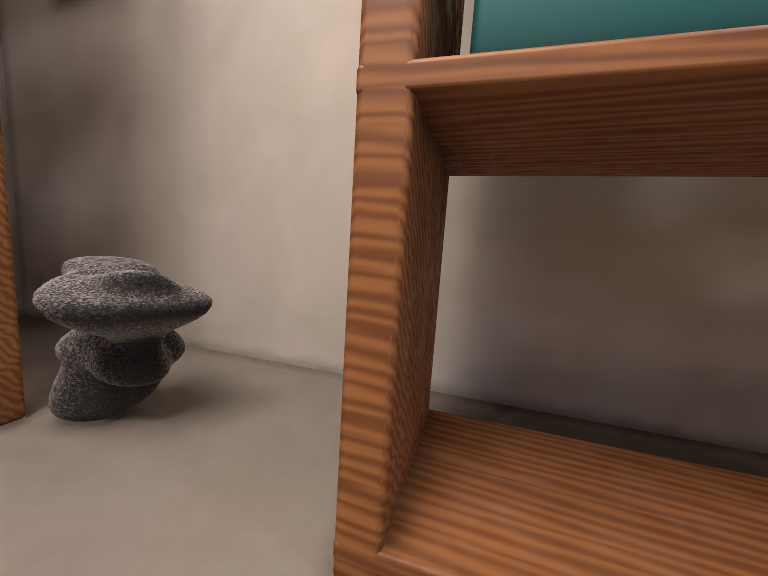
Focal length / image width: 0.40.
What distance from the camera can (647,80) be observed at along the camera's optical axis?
257mm

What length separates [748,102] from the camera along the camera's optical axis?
0.281 metres

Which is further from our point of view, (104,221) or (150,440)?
(104,221)

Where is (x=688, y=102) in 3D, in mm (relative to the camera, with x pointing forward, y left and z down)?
(288, -271, -165)

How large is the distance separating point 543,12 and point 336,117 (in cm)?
74.2

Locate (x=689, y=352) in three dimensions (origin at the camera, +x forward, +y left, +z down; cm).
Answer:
(74.4, -70.3, 14.8)

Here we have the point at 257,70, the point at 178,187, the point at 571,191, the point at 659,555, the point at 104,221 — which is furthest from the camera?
the point at 104,221

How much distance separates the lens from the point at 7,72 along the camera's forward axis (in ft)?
4.247

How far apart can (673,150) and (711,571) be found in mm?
503

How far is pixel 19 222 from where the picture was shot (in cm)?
137.3

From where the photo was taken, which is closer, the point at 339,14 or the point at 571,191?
the point at 571,191

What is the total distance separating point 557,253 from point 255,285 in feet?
2.941

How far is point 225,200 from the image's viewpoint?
1063 millimetres

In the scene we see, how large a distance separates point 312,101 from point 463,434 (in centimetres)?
95.3

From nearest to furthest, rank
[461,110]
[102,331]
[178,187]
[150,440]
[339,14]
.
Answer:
1. [461,110]
2. [102,331]
3. [150,440]
4. [339,14]
5. [178,187]

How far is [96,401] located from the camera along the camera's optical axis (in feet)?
2.150

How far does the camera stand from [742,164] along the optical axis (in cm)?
45.0

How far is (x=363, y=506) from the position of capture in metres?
0.364

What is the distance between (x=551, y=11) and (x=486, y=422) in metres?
0.646

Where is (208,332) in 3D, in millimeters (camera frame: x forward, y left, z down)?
(1143, 621, 157)

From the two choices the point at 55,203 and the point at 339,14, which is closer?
the point at 339,14

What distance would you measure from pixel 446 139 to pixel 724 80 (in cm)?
25.5

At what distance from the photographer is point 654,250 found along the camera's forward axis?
2.435ft
